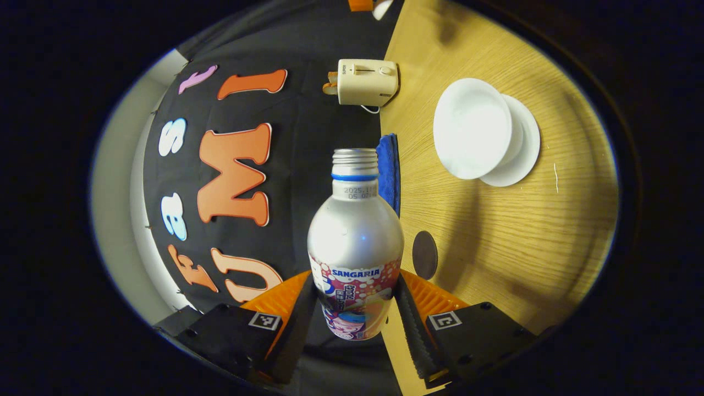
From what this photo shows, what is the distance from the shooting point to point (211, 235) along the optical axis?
1.624 ft

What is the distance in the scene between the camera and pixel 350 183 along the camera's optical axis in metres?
0.094

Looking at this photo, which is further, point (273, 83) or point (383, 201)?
point (273, 83)

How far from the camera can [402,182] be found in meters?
0.379

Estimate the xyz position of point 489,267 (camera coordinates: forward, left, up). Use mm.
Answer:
(115, -128, -70)

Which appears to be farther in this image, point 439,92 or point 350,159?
point 439,92

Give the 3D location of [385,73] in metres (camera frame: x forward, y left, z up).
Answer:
(0.321, -0.085, 0.357)

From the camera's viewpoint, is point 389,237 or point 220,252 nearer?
point 389,237

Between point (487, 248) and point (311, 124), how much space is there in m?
0.592

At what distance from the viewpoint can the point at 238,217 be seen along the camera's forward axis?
1.602 feet

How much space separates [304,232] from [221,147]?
1.447 ft

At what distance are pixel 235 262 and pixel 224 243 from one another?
0.300 feet

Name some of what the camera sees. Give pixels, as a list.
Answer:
- water bottle (355, 242)

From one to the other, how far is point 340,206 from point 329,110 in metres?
0.547

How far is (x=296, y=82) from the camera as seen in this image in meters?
0.448

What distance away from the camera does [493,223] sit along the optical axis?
0.120 meters

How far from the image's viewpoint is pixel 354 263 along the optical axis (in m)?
0.088

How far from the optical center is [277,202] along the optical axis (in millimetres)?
501
